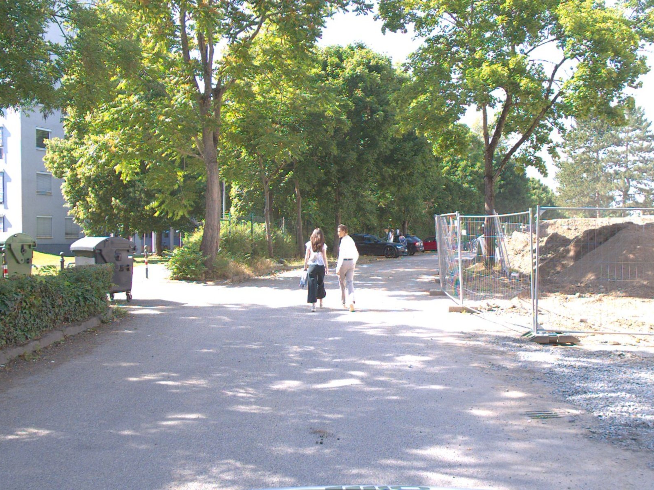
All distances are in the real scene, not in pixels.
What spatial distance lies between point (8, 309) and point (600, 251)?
58.8 ft

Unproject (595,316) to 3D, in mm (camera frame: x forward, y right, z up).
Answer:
(12271, 5034, -1285)

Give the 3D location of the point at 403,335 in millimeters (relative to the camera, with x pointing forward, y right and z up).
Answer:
(10477, 1217, -1370)

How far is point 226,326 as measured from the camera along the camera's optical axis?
1130 cm

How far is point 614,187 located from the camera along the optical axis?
72.5 m

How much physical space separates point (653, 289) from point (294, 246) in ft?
67.3

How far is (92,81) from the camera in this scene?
10536 millimetres

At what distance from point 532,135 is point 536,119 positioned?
120 inches

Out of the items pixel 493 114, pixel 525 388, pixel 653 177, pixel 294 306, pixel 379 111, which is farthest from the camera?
pixel 653 177

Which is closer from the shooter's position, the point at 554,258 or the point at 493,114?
the point at 554,258

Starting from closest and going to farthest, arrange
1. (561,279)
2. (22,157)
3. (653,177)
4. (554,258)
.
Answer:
1. (561,279)
2. (554,258)
3. (22,157)
4. (653,177)

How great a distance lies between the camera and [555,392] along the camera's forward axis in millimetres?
6921

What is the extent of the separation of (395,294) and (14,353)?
10.9m

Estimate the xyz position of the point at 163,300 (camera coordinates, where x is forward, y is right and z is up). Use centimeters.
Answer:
(1565, -385, -125)

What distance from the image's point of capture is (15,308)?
8.18 meters

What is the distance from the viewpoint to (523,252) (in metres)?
25.4

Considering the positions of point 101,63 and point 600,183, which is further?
point 600,183

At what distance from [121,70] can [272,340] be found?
15.4ft

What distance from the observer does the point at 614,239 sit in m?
20.8

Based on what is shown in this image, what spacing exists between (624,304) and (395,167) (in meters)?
20.5

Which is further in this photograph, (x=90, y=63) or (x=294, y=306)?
(x=294, y=306)

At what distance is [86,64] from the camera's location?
9.42m

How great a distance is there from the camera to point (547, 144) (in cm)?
2449
